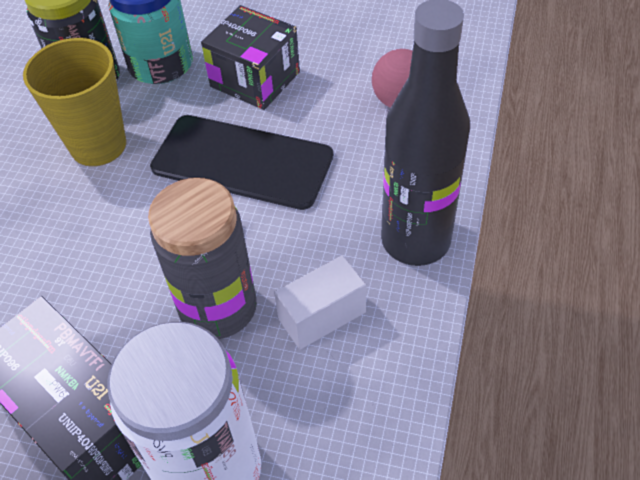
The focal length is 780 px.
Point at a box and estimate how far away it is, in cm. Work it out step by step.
Position in the image: (251, 56)
Endpoints: (206, 36), (296, 75)
Span in the image = √((296 − 206)² + (75 − 36)²) = 98 px
True span ≈ 9.9 cm
Distance = focal length × true span ÷ span in the image = 780 × 9.9 ÷ 98 = 78.8 cm
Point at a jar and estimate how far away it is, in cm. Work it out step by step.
Position in the image: (203, 255)
Endpoints: (163, 272), (245, 244)
Span in the image = √((245 − 163)² + (272 − 244)²) = 87 px
True span ≈ 6.1 cm
Distance = focal length × true span ÷ span in the image = 780 × 6.1 ÷ 87 = 54.7 cm
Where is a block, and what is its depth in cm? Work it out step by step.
Position in the image: (321, 301)
Endpoints: (282, 323), (360, 279)
Span in the image = √((360 − 282)² + (323 − 279)²) = 90 px
True span ≈ 7.0 cm
Distance = focal length × true span ÷ span in the image = 780 × 7.0 ÷ 90 = 60.7 cm
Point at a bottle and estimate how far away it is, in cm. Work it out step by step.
Position in the image: (426, 142)
Endpoints: (386, 129), (468, 135)
Span in the image = √((468 − 386)² + (135 − 129)²) = 82 px
True span ≈ 5.7 cm
Distance = focal length × true span ÷ span in the image = 780 × 5.7 ÷ 82 = 54.2 cm
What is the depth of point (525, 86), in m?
1.858
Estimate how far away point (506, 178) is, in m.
1.691
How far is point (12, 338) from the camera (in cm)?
53.4
